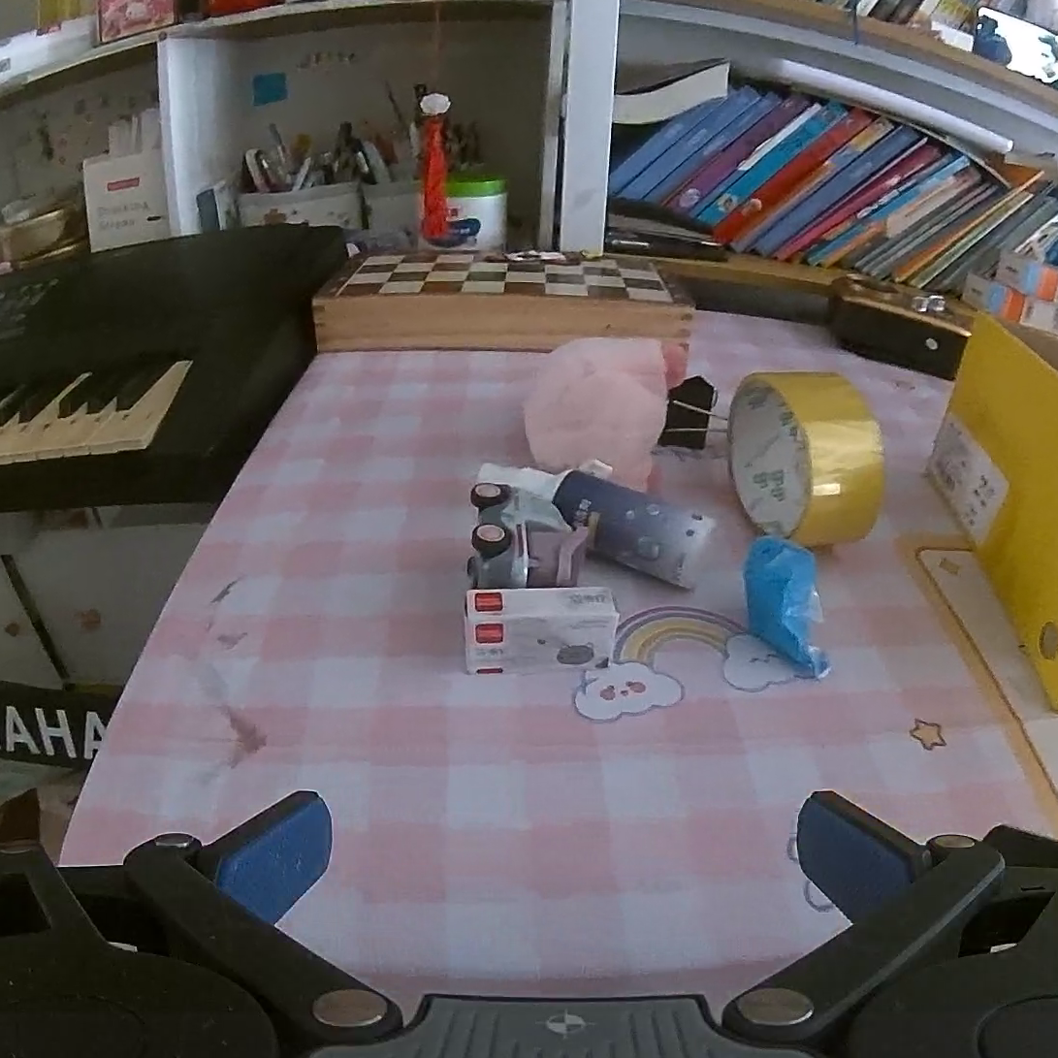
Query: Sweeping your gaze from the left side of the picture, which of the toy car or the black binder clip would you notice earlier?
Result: the toy car
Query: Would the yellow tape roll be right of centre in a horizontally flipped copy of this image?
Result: no
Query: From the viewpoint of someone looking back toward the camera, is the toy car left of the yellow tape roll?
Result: no
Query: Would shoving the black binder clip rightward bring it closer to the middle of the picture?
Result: no
